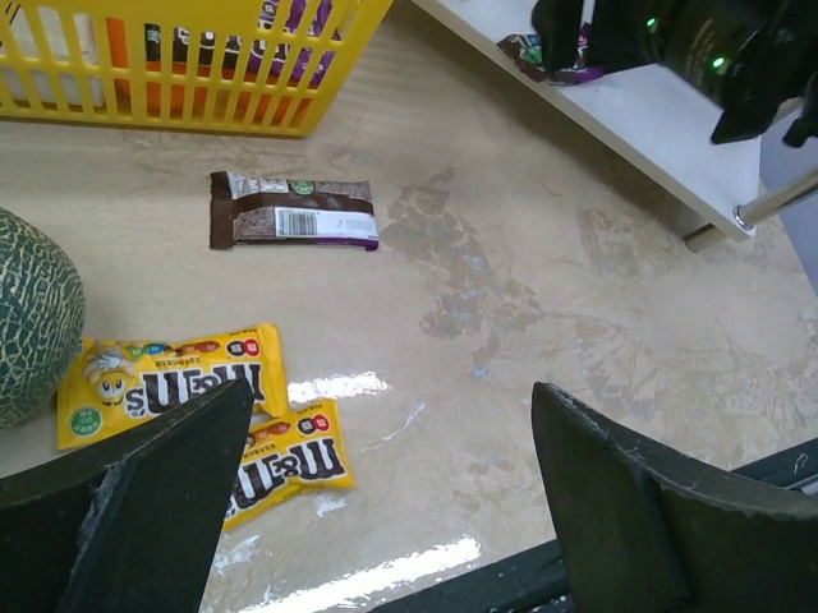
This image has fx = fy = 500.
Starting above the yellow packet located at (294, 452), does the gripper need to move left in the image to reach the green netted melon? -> yes
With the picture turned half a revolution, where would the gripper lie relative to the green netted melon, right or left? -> left
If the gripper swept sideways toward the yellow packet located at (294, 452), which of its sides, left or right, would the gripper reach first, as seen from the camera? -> right
